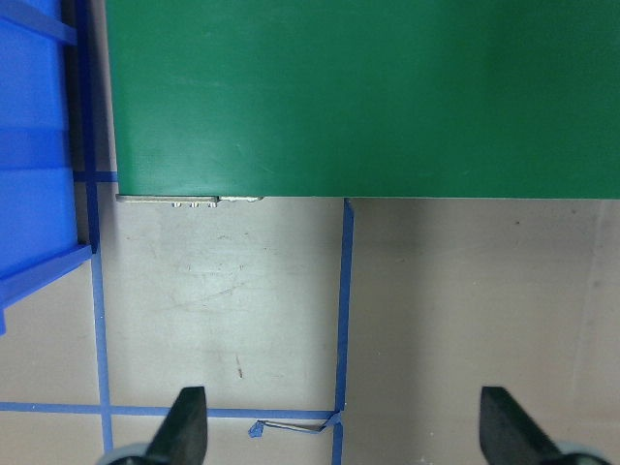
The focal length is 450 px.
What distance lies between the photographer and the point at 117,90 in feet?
1.10

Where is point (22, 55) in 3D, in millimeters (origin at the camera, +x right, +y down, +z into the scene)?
(-214, -132, 330)

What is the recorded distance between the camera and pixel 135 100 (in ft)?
1.10

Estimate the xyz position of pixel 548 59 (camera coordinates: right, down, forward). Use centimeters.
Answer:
(17.5, -13.0, 33.3)

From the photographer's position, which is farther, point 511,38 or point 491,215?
point 491,215

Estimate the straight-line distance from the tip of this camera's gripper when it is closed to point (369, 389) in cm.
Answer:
32.0

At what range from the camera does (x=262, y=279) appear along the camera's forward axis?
1.432 feet

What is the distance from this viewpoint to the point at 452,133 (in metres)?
0.34

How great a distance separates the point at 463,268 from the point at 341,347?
5.61 inches

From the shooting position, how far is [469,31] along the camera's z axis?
1.075 ft

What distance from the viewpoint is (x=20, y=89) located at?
32.9cm

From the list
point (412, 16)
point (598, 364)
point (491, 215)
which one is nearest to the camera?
point (412, 16)

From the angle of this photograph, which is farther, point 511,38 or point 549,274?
point 549,274

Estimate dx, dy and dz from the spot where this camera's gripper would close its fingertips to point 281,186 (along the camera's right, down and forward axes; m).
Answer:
(-0.037, -0.095, 0.187)

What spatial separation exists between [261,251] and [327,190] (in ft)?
0.38

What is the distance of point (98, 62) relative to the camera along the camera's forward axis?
0.40 m

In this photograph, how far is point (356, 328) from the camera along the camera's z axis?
447 millimetres

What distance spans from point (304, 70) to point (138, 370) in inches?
13.12

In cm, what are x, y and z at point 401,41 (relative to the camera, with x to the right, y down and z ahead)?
(6.5, -14.1, 32.8)

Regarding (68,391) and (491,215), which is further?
(68,391)

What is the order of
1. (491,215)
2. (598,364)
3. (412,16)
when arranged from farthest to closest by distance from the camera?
(598,364) → (491,215) → (412,16)

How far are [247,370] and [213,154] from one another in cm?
22.8

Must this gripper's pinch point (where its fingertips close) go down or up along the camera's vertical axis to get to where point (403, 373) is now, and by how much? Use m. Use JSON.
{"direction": "down", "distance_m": 0.084}

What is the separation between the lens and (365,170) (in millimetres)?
345

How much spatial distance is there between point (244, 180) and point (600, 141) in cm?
27.5

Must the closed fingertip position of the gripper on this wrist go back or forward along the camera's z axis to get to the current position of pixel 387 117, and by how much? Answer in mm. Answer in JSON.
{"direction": "forward", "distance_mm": 178}

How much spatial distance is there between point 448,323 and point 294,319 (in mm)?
153
